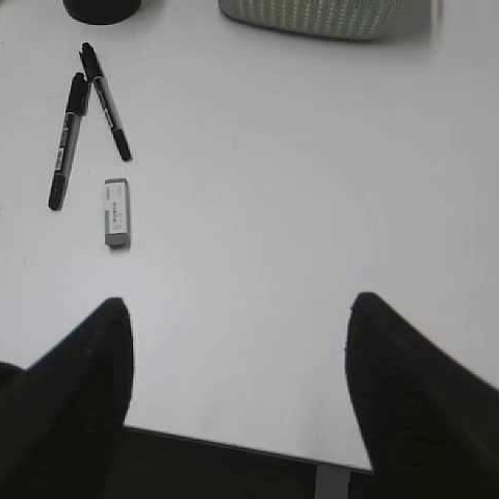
### For alignment with the slim black pen at pixel (76, 106), what lateral step should the arm take?
13.0 centimetres to the left.

### What is the distance between the camera and the eraser at pixel (115, 191)?
37.1 centimetres or so.

### Does the eraser at pixel (115, 191) lie on the left-hand or right-hand side of the gripper?
For the eraser at pixel (115, 191), it's left.

### Forward distance along the approach axis, fingertips to the slim black pen at pixel (76, 106)?
32.4 centimetres from the fingertips.

